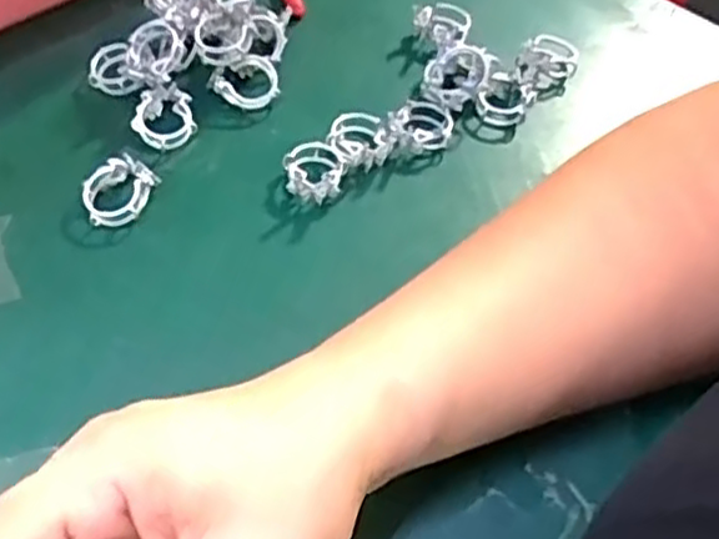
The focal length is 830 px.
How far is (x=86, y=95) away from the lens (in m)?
0.39

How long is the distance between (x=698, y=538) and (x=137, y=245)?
9.28 inches

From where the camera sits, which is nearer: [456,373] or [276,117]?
[456,373]

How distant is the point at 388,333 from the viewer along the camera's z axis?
0.25 m

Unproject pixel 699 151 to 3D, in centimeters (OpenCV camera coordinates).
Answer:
(11.6, -4.0, 29.1)

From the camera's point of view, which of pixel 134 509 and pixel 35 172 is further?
pixel 35 172

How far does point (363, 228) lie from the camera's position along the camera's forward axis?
354mm

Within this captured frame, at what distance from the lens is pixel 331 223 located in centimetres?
35.5

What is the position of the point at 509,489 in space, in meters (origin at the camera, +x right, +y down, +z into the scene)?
(0.052, 0.076, 0.291)

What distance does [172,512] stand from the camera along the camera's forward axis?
0.653 feet

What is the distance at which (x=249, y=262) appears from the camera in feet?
1.12

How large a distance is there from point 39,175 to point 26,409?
11.4 centimetres

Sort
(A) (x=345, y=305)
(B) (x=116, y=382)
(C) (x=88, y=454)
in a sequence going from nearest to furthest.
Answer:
(C) (x=88, y=454), (B) (x=116, y=382), (A) (x=345, y=305)

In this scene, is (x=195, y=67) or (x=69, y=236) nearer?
(x=69, y=236)

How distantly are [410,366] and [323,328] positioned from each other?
98 millimetres

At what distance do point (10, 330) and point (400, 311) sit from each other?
152mm

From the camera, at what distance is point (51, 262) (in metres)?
0.33

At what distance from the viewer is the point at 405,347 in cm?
24.3

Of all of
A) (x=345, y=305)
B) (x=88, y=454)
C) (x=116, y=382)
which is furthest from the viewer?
(x=345, y=305)

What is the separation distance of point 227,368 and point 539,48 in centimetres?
23.0

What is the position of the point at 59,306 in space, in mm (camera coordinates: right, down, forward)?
(-116, 14, 317)

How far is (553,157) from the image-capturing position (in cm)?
39.3

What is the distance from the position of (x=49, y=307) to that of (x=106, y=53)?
0.14 meters
